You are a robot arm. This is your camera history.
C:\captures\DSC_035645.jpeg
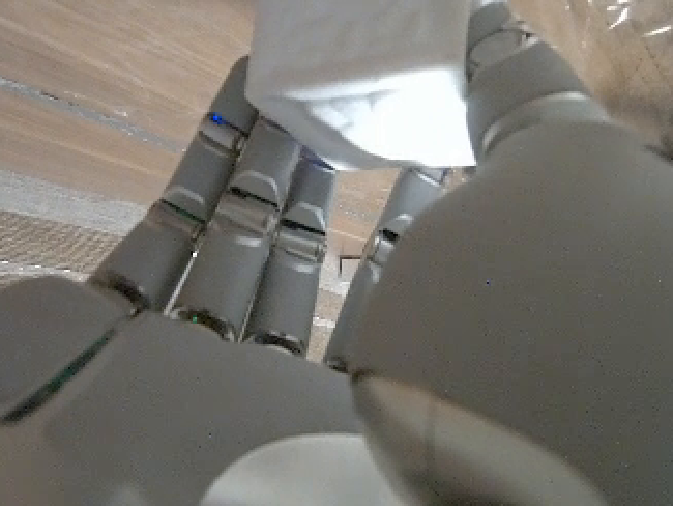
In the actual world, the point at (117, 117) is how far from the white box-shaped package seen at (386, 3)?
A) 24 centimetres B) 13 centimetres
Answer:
A)
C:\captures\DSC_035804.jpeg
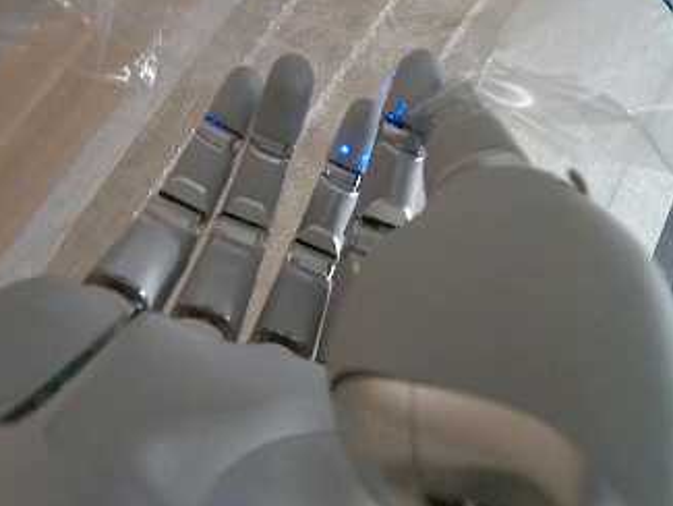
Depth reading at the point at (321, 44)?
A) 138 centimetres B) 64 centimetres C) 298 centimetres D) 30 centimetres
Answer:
B)
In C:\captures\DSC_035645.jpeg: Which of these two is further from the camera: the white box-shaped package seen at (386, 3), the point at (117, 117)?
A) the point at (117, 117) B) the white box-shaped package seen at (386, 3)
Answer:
A)
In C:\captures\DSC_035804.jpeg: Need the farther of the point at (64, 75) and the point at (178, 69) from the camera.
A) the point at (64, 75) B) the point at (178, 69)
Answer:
B)
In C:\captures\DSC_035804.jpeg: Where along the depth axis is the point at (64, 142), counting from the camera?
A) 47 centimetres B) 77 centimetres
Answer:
A)
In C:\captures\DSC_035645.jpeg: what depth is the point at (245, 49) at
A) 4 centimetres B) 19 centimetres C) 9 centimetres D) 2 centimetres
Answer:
B)
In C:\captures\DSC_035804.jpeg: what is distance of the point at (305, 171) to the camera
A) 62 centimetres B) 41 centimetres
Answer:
A)
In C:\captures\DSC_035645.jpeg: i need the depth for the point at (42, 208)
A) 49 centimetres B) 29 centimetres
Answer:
A)
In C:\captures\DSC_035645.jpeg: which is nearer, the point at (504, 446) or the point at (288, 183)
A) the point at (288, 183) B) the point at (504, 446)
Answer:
B)
